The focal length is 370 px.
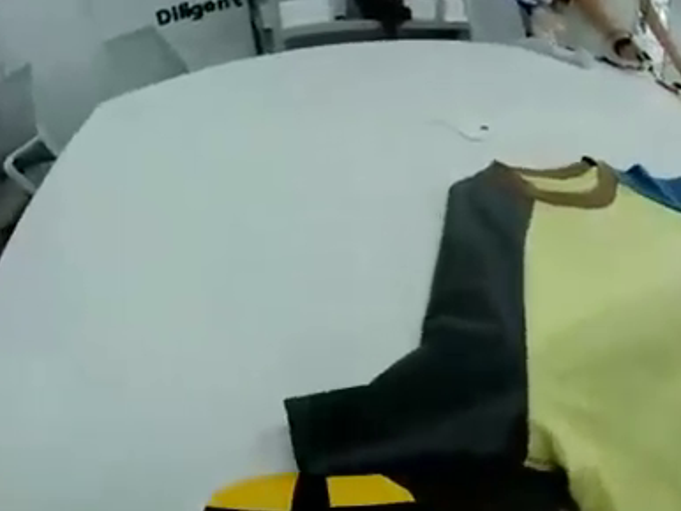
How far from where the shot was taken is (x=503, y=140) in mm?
331

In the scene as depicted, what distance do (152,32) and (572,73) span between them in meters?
1.752

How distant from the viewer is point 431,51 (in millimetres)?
707

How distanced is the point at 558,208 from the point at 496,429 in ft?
0.601

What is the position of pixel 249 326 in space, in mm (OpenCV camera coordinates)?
(-43, 34, 171)

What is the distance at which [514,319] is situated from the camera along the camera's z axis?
154 millimetres

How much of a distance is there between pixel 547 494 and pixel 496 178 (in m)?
0.212

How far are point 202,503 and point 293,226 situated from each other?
0.541 feet

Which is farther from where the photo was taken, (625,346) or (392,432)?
(625,346)

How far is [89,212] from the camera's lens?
274 mm

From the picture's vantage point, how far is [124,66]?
1.273 m

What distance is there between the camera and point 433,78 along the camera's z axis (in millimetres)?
511

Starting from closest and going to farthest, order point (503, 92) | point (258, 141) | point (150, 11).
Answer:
point (258, 141)
point (503, 92)
point (150, 11)

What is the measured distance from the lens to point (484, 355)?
135 mm

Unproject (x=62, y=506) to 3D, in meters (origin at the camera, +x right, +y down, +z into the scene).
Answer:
(-0.115, 0.102, 0.097)

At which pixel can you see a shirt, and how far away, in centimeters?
[614, 356], 13.9 centimeters

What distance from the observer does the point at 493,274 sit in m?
0.177
